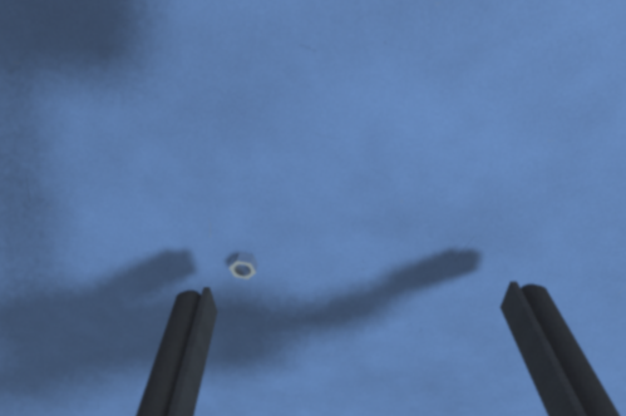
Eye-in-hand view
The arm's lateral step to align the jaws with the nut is 4cm to the left.
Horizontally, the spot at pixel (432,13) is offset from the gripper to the right.
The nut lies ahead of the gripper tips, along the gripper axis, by 2cm.
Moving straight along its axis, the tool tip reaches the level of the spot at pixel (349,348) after 2cm.
